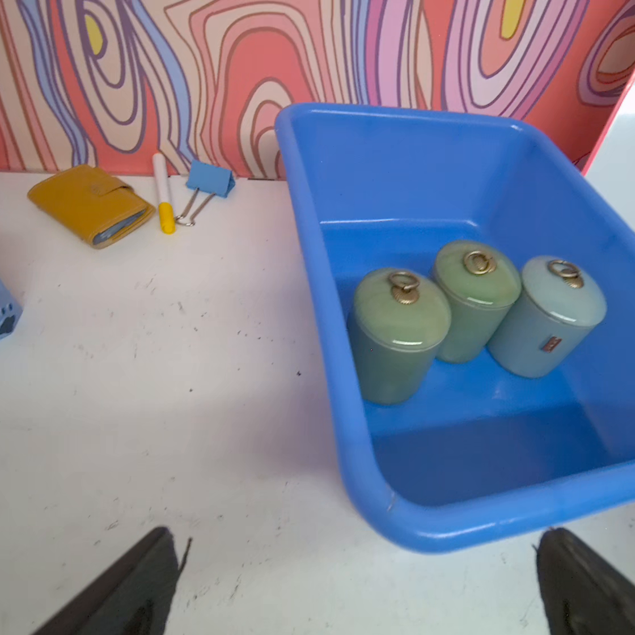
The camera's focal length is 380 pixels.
> If I want a cropped picture showing the grey-blue tea canister at pixel [560, 308] without the green canister at pixel [397, 322], should I cut from the left or right side?
left
> Split the photo with one vertical cut so the green canister at pixel [397, 322] and the grey-blue tea canister at pixel [560, 308] land in different parts: is the green canister at pixel [397, 322] in the right or left part?
left
> Which half of the photo, left or right, would you crop off to keep the part of the blue basket at pixel [503, 454]?
left
> Of two statements, 'the blue basket at pixel [503, 454] is left of the centre' and 'the blue basket at pixel [503, 454] is right of the centre', which is false, the second or the first?
the first
